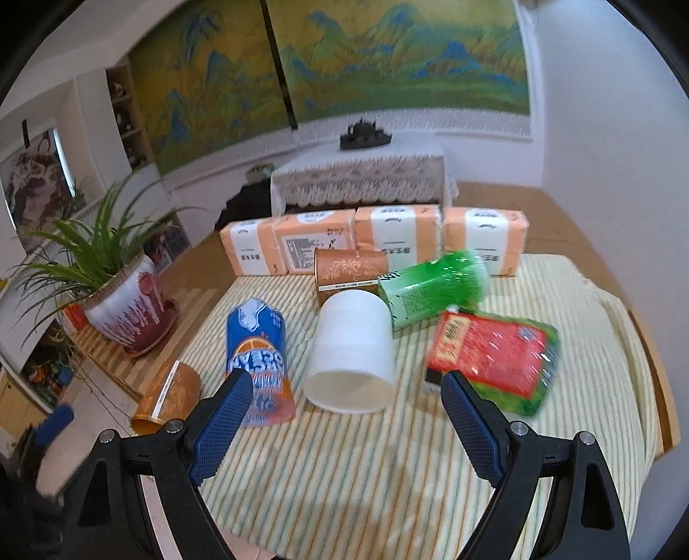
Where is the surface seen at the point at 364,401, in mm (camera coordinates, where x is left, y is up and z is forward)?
(-16, -90, 220)

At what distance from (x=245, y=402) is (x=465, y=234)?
297 mm

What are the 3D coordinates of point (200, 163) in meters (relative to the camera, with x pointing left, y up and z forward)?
(1.191, 1.107, 1.732)

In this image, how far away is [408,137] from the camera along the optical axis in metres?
1.177

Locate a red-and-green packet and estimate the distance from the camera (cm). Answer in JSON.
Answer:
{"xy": [495, 357], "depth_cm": 15.9}

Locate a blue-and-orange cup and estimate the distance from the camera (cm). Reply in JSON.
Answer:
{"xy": [259, 357], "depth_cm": 22.0}

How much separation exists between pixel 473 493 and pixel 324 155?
4.142 ft

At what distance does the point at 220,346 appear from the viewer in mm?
322

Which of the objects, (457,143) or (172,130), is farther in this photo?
(172,130)

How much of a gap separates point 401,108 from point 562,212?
42.83 inches

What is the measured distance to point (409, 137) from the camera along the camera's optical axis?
1.177 meters

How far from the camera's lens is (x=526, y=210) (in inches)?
42.29

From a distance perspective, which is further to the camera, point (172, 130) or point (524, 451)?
point (172, 130)

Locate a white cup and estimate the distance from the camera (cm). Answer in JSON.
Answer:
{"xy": [351, 353], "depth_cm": 19.2}

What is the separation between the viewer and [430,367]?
0.605ft

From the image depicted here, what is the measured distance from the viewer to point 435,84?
1081 mm

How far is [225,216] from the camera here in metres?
1.524

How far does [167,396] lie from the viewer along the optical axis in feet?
0.663

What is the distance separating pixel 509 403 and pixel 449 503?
9.2 cm

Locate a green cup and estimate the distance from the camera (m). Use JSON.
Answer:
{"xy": [431, 287], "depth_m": 0.259}

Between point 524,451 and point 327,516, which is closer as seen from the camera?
point 524,451
